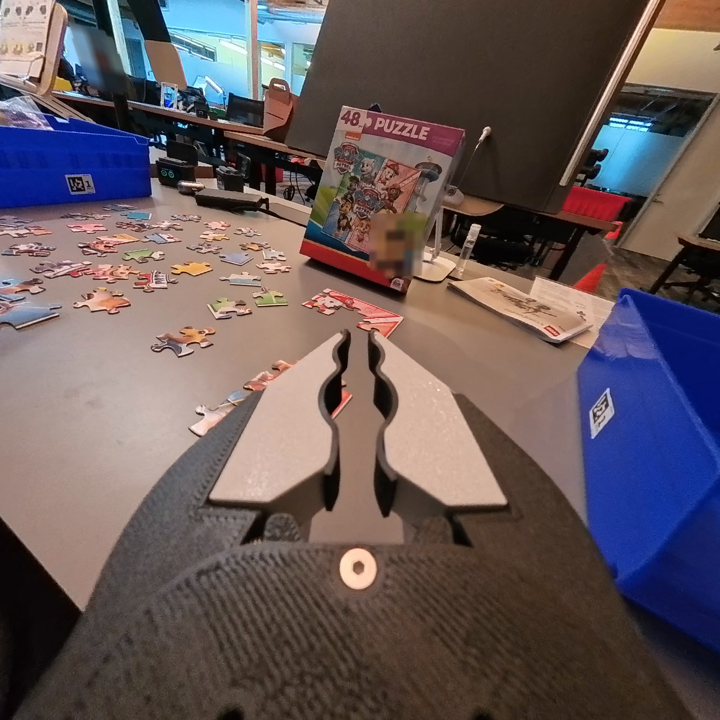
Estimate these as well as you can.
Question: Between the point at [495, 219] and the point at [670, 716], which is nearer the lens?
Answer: The point at [670, 716], it seems.

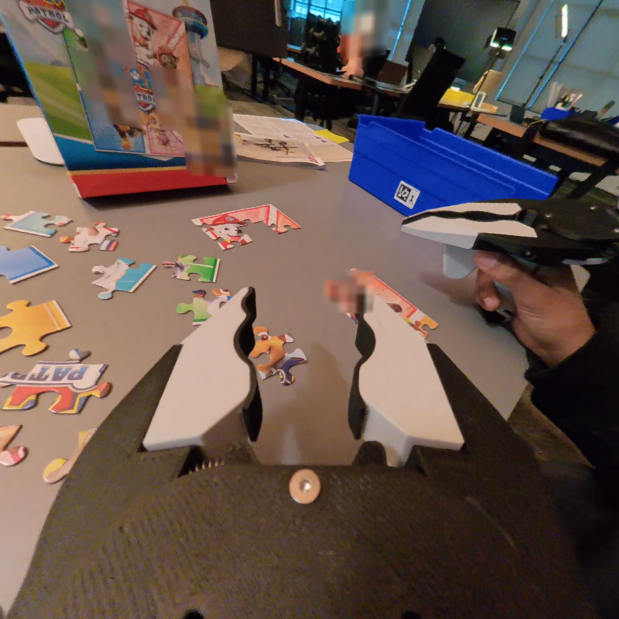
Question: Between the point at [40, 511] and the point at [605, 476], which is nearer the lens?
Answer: The point at [40, 511], it seems.

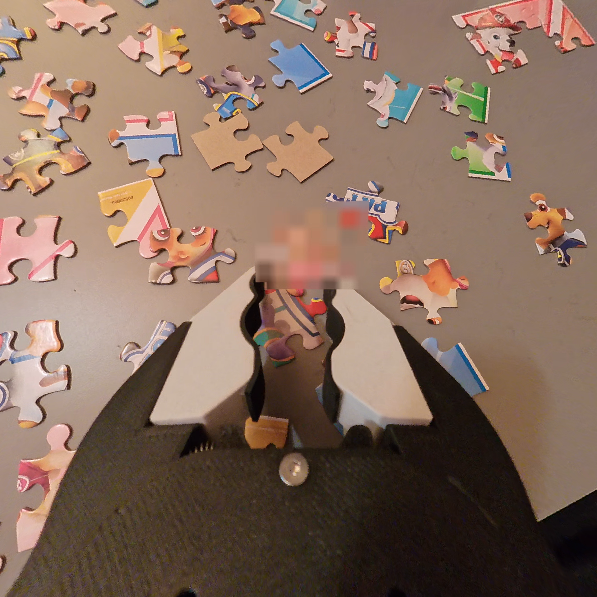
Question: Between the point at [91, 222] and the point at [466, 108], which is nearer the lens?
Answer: The point at [91, 222], it seems.

